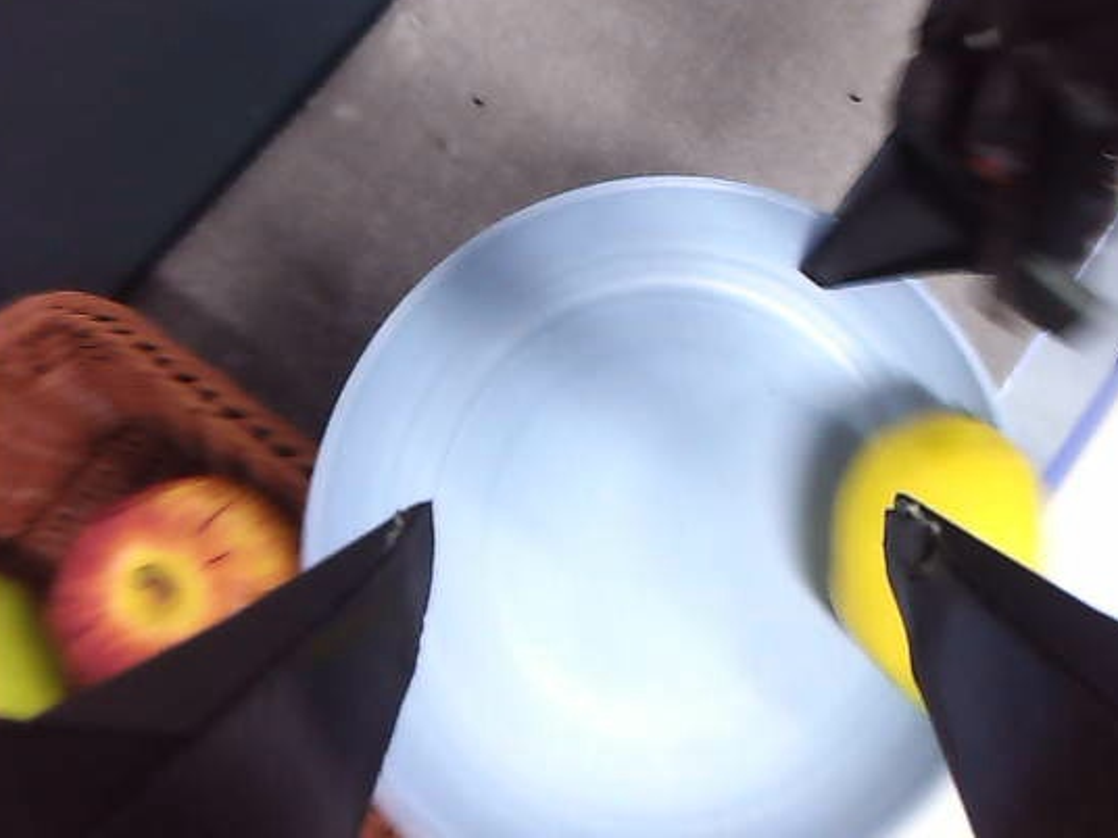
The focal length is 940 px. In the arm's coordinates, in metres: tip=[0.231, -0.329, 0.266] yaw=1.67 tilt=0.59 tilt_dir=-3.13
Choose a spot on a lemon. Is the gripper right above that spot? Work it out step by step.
Lemon: at (941, 457)
Where the gripper would land: (631, 548)
Offset right in the image ≈ 0.085 m
Offset up in the image ≈ 0.024 m
Image right, in the arm's axes = (cos(yaw), sin(yaw)) = (cos(1.67), sin(1.67)) = (-0.099, 0.995)
Image up, in the arm's axes = (-sin(yaw), cos(yaw)) = (-0.995, -0.099)
Move = offset right × image right + offset up × image up = 0.085 × (-0.099, 0.995) + 0.024 × (-0.995, -0.099) = (-0.032, 0.082) m
Goal = tip + move = (0.231, -0.329) + (-0.032, 0.082) = (0.199, -0.247) m
Length of the move = √((-0.032)² + 0.082²) = 0.088 m
Lined up (within 0.02 m)? 0.088 ≥ 0.02, so no
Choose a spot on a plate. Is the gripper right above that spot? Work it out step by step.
Plate: at (626, 405)
Where the gripper would land: (631, 548)
Offset right in the image ≈ -0.002 m
Offset up in the image ≈ 0.043 m
Image right, in the arm's axes = (cos(yaw), sin(yaw)) = (cos(1.67), sin(1.67)) = (-0.099, 0.995)
Image up, in the arm's axes = (-sin(yaw), cos(yaw)) = (-0.995, -0.099)
Move = offset right × image right + offset up × image up = -0.002 × (-0.099, 0.995) + 0.043 × (-0.995, -0.099) = (-0.043, -0.006) m
Goal = tip + move = (0.231, -0.329) + (-0.043, -0.006) = (0.188, -0.335) m
Length of the move = √((-0.043)² + (-0.006)²) = 0.043 m
Lined up (within 0.02 m)? 0.043 ≥ 0.02, so no
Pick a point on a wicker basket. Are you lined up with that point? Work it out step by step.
Wicker basket: at (96, 409)
Where the gripper would land: (631, 548)
Offset right in the image ≈ -0.198 m
Offset up in the image ≈ 0.053 m
Image right, in the arm's axes = (cos(yaw), sin(yaw)) = (cos(1.67), sin(1.67)) = (-0.099, 0.995)
Image up, in the arm's axes = (-sin(yaw), cos(yaw)) = (-0.995, -0.099)
Move = offset right × image right + offset up × image up = -0.198 × (-0.099, 0.995) + 0.053 × (-0.995, -0.099) = (-0.033, -0.202) m
Goal = tip + move = (0.231, -0.329) + (-0.033, -0.202) = (0.198, -0.531) m
Length of the move = √((-0.033)² + (-0.202)²) = 0.205 m
Lined up (within 0.02 m)? 0.205 ≥ 0.02, so no
